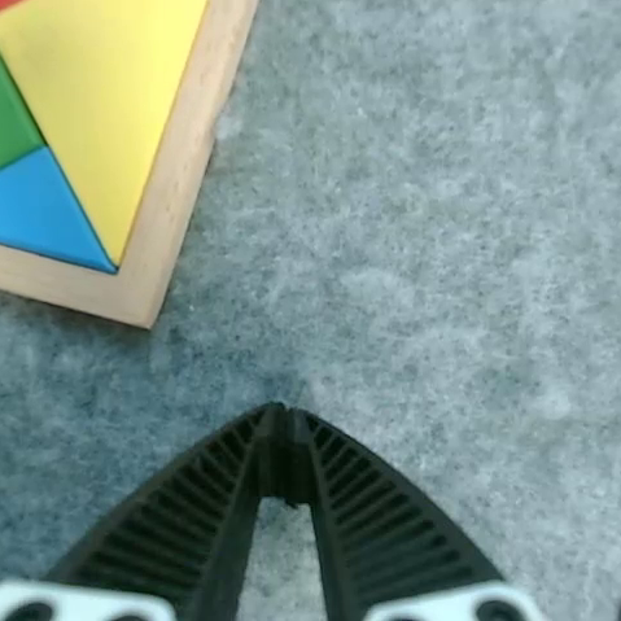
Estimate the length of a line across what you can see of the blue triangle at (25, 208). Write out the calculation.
Physical size: about 2.3 cm
Endpoints: (15, 247), (42, 148)
Size in the image = sqrt((42 - 15)^2 + (247 - 148)^2) = 103 px
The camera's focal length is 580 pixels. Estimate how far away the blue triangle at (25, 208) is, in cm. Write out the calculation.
Depth = focal length * physical size / size in the image = 580 * 2.3 / 103 = 13.0 cm
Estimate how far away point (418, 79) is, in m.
0.14
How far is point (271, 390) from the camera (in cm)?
13.1
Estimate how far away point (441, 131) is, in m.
0.14
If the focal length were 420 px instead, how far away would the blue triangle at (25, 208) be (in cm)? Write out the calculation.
Depth = focal length * physical size / size in the image = 420 * 2.3 / 103 = 9.4 cm
